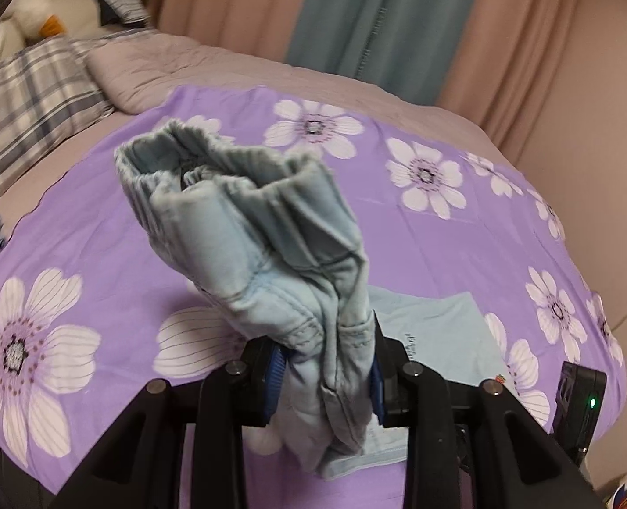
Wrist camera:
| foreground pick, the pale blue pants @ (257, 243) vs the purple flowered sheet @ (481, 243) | the pale blue pants |
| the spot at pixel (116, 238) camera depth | 28.2 cm |
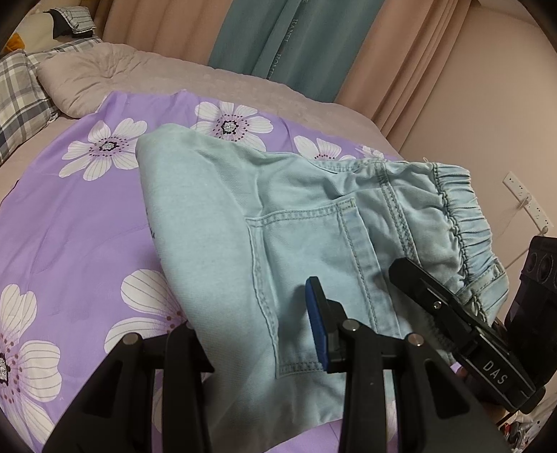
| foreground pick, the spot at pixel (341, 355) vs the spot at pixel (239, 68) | the spot at pixel (341, 355) |
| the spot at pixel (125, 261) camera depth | 23.6 cm |
